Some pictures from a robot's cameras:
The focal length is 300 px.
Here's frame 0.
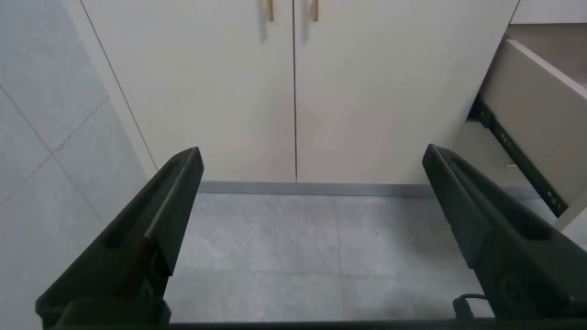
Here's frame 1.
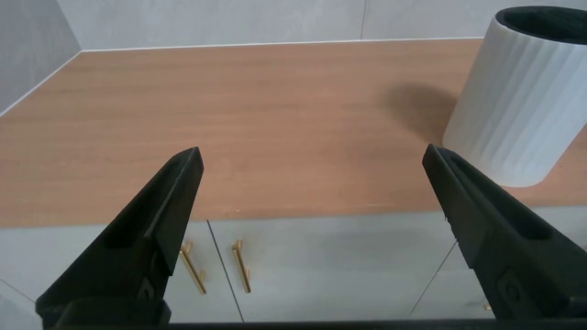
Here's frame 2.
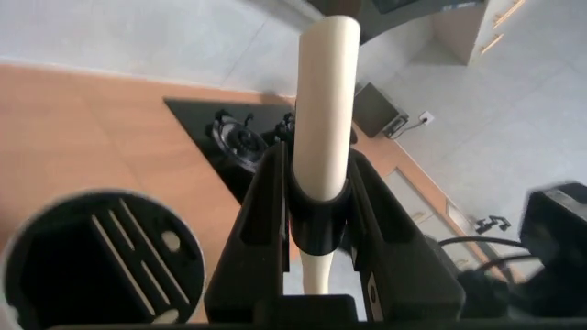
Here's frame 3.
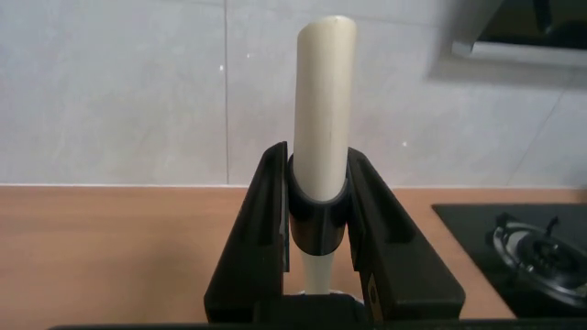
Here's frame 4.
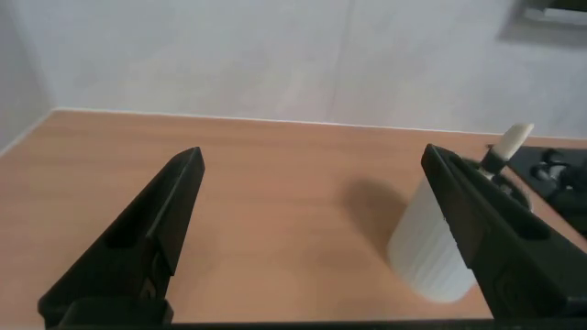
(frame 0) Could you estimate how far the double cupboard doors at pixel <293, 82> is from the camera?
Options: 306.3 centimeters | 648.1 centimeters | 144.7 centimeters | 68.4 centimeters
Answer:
68.4 centimeters
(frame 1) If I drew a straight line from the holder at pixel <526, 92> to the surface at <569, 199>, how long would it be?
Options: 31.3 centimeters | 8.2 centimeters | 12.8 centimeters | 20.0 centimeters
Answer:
20.0 centimeters
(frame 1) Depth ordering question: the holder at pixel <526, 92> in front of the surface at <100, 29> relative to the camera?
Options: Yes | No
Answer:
Yes
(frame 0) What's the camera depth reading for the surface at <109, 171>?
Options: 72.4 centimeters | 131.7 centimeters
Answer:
72.4 centimeters
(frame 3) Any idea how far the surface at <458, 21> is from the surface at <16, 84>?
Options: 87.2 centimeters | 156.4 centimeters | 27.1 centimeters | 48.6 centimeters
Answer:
87.2 centimeters
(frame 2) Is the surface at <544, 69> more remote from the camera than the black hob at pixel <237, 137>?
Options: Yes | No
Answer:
Yes
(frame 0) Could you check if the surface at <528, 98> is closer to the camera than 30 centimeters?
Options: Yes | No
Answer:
No
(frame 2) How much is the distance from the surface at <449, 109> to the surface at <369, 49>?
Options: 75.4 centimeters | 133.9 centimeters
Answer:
75.4 centimeters
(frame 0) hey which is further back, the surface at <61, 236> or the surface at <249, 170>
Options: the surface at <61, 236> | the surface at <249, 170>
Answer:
the surface at <249, 170>
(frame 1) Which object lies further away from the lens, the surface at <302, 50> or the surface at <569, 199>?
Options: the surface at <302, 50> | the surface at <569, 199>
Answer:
the surface at <302, 50>
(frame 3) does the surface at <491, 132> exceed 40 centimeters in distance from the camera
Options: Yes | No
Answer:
Yes
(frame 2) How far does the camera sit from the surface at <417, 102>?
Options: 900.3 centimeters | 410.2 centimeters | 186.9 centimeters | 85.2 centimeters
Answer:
186.9 centimeters
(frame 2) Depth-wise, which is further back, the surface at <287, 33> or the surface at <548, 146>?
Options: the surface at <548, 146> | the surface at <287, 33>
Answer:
the surface at <548, 146>
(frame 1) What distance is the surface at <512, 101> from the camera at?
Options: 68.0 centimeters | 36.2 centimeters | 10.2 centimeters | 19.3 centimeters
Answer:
36.2 centimeters
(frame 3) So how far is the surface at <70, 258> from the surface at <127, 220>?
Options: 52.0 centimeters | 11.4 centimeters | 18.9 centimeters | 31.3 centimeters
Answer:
11.4 centimeters
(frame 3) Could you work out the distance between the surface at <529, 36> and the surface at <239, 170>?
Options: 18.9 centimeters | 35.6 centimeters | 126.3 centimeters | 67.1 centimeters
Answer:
67.1 centimeters
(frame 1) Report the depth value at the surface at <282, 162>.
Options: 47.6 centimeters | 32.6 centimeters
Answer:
47.6 centimeters
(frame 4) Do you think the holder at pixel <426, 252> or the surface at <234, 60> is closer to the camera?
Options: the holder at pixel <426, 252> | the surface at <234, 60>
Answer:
the holder at pixel <426, 252>
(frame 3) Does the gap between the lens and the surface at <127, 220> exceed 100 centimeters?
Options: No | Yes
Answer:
No
